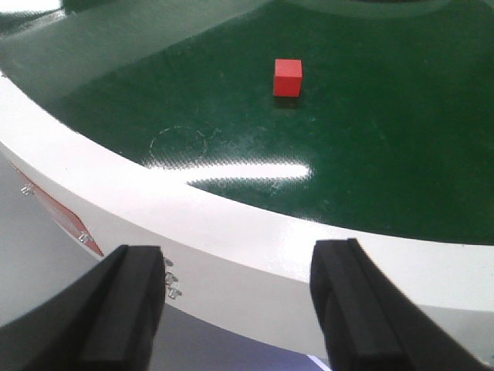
To grasp the red block, the gripper must open about 37 millimetres.
The range from the camera to the red block is 504 millimetres.
